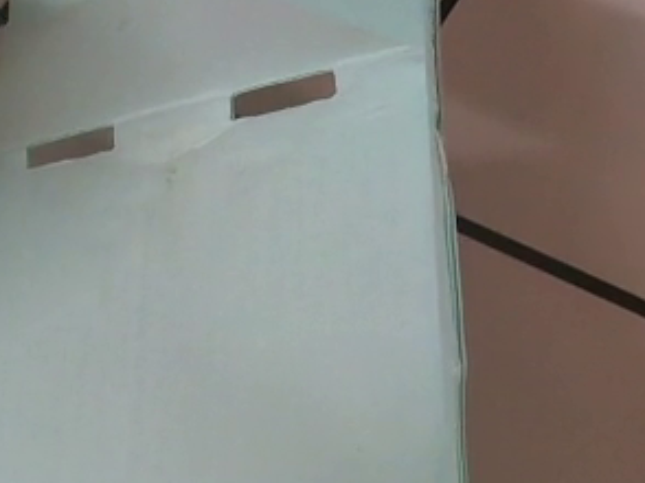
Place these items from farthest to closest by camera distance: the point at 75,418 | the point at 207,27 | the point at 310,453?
the point at 207,27 > the point at 75,418 > the point at 310,453

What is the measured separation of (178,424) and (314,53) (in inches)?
3.10

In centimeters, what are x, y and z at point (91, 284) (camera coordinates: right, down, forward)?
(-4.3, 0.8, 17.1)

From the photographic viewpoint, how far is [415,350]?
136 mm

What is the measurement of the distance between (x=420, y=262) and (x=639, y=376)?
60 millimetres

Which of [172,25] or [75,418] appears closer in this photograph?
[75,418]

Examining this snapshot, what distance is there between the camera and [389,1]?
172 mm

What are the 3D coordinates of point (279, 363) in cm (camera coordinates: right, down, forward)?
(-0.7, 2.1, 14.7)

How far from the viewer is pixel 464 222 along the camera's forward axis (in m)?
0.19

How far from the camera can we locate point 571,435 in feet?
0.54

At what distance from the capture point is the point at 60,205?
182 mm

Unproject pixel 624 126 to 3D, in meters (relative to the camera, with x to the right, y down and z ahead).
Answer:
(0.070, -0.027, 0.198)

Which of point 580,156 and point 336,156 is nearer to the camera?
point 336,156

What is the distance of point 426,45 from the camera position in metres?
0.17

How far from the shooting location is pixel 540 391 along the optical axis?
17.1cm

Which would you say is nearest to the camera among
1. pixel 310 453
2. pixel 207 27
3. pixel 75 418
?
pixel 310 453

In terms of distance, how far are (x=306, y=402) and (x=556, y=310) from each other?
0.213 ft

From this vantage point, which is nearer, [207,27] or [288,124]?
[288,124]

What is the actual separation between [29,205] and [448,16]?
10.9 cm

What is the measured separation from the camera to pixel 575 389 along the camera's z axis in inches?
6.69

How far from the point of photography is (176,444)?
14.9 centimetres

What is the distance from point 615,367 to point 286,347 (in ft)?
0.23

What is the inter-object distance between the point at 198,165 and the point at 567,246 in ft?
0.26
